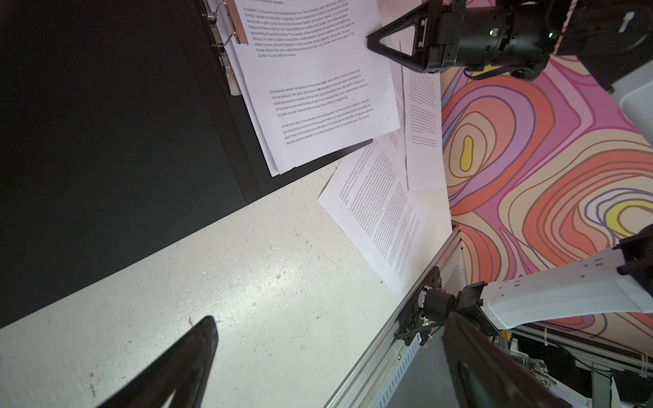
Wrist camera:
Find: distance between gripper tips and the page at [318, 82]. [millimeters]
309 mm
